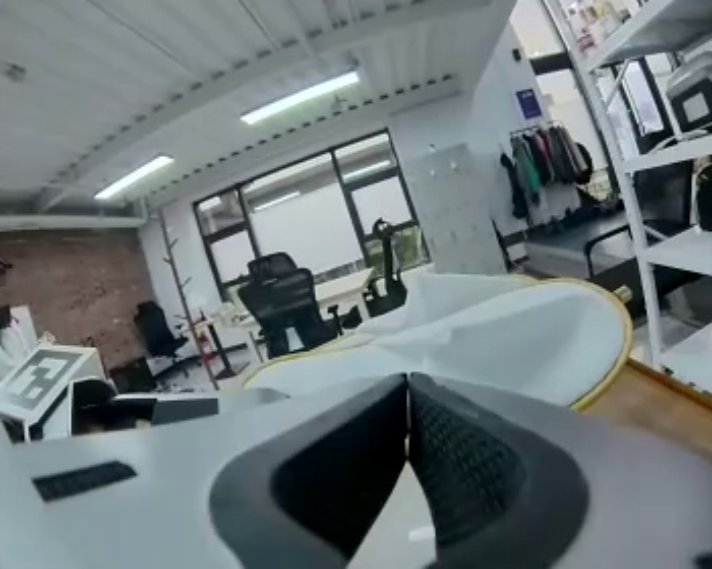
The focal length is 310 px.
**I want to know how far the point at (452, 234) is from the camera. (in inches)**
I'd estimate 146.5 inches.

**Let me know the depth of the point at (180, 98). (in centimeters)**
That's 244.7 centimeters.

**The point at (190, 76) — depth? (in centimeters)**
Depth: 221.3 centimeters.

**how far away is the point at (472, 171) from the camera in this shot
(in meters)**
The point at (472, 171) sits about 3.490 meters away.

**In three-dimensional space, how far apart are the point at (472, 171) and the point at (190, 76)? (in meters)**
About 3.270 meters.

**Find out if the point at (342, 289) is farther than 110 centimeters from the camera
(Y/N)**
Y

